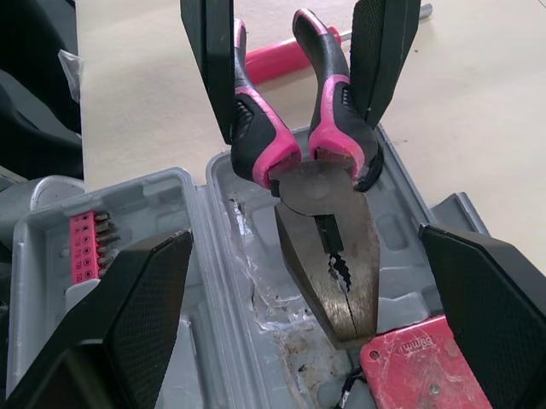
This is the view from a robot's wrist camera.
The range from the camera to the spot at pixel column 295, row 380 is 174mm.
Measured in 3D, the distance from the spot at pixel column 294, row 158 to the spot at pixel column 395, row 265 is 121mm.
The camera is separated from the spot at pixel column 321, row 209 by 97mm.
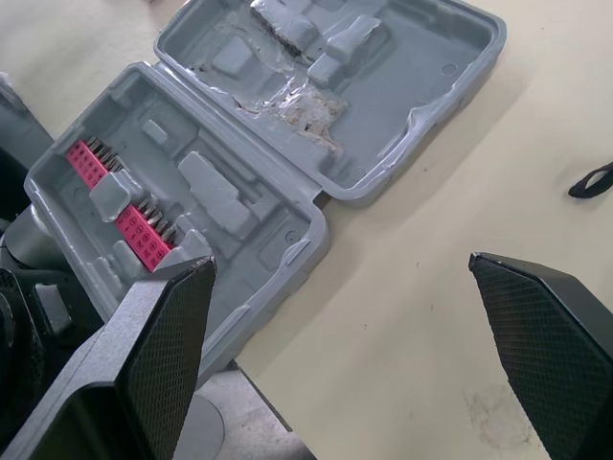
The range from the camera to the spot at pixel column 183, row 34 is 265mm.
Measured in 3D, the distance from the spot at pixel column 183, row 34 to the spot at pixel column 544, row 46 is 226mm.
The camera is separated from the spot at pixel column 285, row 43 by 235mm.
